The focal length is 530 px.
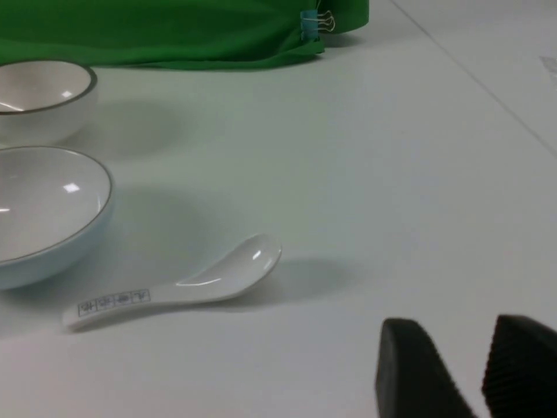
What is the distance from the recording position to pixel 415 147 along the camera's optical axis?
0.482 metres

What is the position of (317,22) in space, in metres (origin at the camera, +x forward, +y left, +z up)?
(0.629, -0.045, 0.220)

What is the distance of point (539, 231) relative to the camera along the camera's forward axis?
38.5cm

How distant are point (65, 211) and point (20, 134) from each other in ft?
0.272

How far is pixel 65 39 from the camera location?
591 millimetres

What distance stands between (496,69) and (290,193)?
0.368 meters

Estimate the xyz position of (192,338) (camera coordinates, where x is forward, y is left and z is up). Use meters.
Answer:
(0.294, 0.049, -0.073)

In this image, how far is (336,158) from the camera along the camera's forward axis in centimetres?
46.0

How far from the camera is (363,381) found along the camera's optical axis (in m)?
0.276

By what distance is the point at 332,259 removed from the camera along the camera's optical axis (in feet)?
1.158

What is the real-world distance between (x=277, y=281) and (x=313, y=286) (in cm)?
2.3

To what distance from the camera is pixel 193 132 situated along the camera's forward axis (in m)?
0.494

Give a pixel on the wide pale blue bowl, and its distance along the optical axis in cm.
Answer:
(0, 211), 38.0 cm

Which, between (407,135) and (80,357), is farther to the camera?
(407,135)

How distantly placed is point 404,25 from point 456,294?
1.797 ft

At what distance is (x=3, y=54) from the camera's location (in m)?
0.588

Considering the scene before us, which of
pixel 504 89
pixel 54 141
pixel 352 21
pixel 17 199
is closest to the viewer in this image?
pixel 17 199

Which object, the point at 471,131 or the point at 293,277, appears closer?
the point at 293,277
